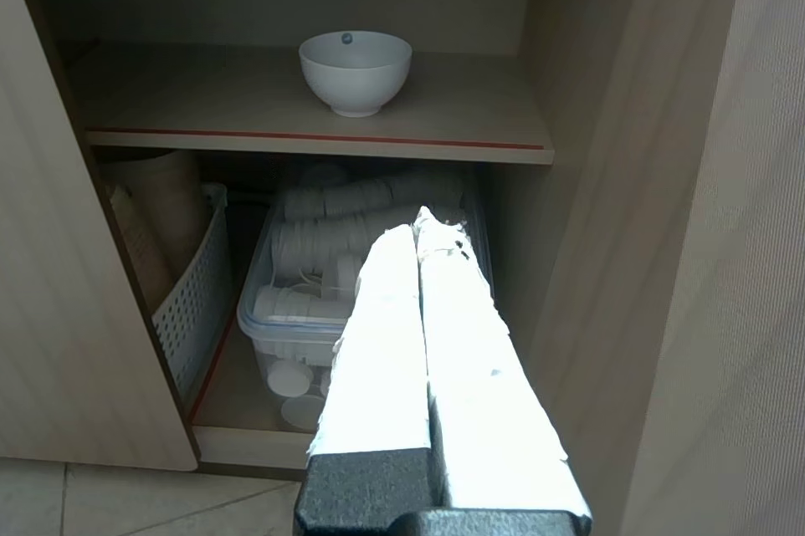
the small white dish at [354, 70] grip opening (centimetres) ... 10.8
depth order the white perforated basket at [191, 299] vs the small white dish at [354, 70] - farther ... white perforated basket
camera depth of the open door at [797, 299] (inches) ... 8.3
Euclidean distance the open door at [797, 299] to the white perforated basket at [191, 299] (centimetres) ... 69.2
